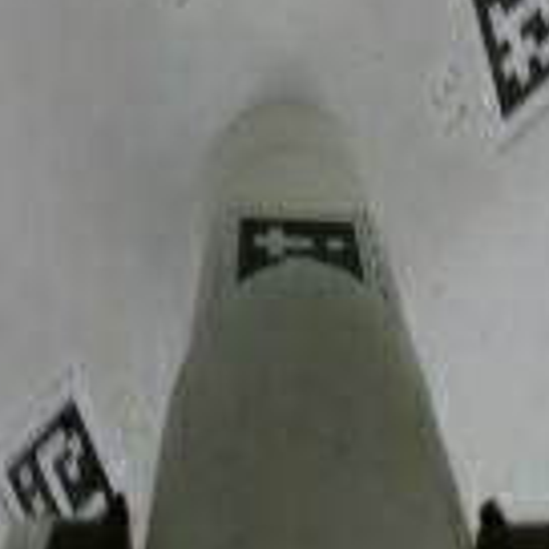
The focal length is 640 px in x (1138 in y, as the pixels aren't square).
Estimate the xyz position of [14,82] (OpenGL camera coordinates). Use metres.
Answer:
(-0.056, 0.023, -0.136)

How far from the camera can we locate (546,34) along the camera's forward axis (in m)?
0.141

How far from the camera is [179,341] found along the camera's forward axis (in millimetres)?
150

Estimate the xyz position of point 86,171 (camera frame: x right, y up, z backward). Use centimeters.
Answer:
(-4.2, 1.3, -14.1)

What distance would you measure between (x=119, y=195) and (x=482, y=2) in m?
0.084

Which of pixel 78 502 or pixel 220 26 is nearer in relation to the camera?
pixel 220 26

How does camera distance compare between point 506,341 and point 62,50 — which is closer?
point 62,50

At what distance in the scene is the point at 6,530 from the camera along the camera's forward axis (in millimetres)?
157

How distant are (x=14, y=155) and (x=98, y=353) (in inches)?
1.25

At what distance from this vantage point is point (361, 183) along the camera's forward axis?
0.143 m

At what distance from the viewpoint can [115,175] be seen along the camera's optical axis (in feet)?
0.464

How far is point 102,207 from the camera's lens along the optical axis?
0.468ft

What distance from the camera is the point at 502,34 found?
5.53 inches

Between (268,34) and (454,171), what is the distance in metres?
0.046

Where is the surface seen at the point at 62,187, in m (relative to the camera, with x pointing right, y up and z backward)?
(-0.047, 0.011, -0.141)

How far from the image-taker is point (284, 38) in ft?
0.452

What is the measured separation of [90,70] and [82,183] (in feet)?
0.048

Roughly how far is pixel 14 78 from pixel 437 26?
0.092 m

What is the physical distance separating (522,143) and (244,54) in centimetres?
6.4

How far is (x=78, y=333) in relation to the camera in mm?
148
